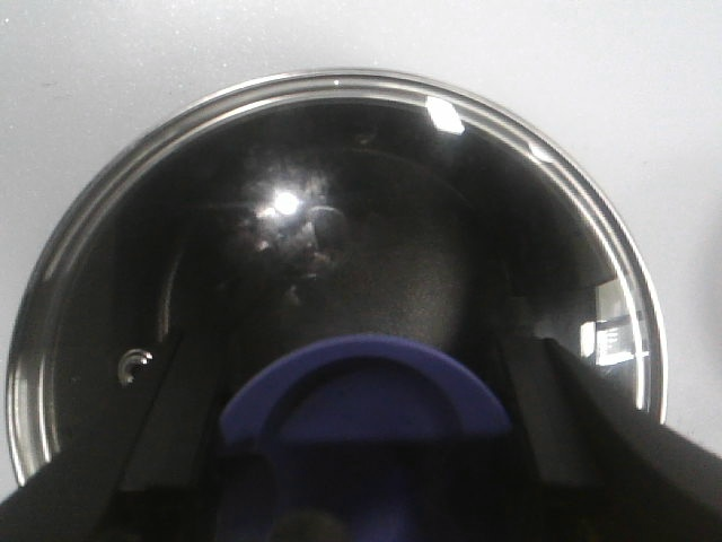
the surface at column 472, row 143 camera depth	17.3 centimeters
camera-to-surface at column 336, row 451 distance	9.5 centimeters
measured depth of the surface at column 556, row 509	8.1 centimeters
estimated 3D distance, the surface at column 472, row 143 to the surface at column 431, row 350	9.6 centimeters
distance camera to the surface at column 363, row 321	22.4 centimeters
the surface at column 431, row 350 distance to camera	9.4 centimeters
